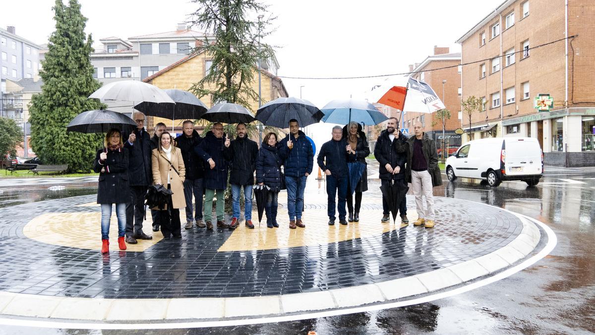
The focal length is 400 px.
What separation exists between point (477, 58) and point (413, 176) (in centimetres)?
3940

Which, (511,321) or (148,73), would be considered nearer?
(511,321)

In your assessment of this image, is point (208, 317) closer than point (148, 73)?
Yes

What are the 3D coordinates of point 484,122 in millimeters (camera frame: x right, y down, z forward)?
(18406, -4388, 39719)

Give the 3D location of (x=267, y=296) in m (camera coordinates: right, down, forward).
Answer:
(-0.31, 1.32, 4.16)

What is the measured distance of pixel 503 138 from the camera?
16.3 m

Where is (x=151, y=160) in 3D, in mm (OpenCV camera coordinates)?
(-2438, -116, 6766)

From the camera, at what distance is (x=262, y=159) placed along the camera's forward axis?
7598 mm

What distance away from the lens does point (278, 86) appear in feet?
136

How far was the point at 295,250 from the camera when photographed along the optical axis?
6023 mm

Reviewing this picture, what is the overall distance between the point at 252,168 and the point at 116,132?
2483 millimetres

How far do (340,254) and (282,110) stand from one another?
3283 millimetres

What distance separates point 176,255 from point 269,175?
2.39m

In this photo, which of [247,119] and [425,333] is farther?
[247,119]

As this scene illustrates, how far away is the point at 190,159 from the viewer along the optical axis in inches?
300

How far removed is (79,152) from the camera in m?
31.7

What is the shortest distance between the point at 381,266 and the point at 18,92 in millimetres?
81295

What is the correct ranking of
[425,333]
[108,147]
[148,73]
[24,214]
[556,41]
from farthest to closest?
1. [148,73]
2. [556,41]
3. [24,214]
4. [108,147]
5. [425,333]

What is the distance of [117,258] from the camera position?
5.73m

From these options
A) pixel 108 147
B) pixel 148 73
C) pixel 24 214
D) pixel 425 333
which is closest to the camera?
pixel 425 333

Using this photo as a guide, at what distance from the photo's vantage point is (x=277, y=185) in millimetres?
7562

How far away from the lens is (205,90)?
35.8 ft

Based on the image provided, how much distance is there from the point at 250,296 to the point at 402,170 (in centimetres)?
468
